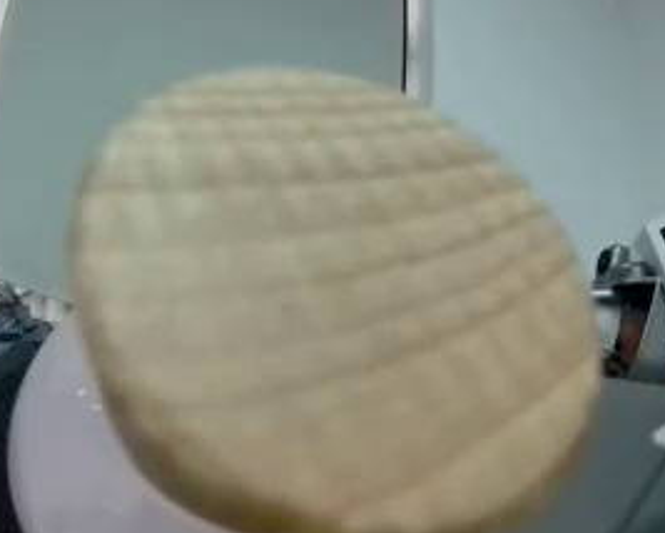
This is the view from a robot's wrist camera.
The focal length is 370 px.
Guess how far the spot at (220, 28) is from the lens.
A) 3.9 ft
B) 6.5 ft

A) 3.9 ft

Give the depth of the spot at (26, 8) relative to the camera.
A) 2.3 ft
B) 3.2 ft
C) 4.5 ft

B) 3.2 ft

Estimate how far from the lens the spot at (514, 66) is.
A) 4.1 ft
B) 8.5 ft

A) 4.1 ft

